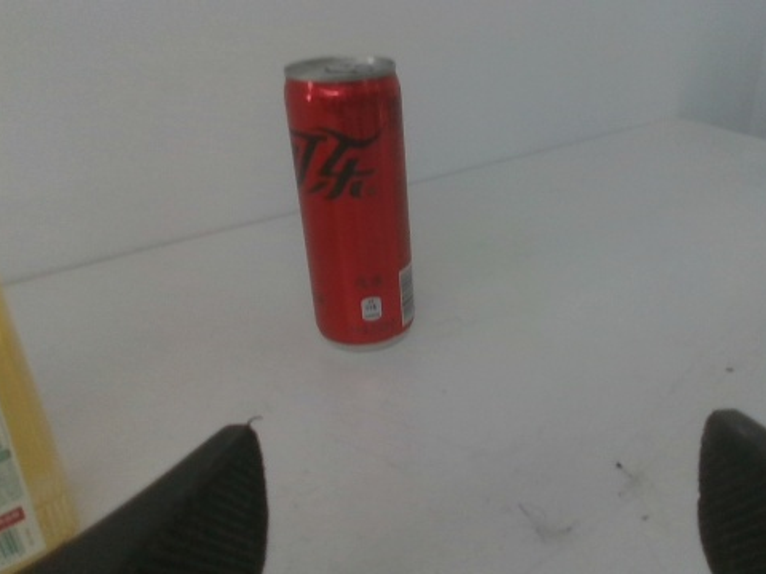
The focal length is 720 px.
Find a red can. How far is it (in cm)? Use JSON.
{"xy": [343, 94], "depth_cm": 32.9}
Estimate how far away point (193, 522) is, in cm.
9.1
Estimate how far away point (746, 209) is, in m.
0.57
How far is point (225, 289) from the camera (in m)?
0.47
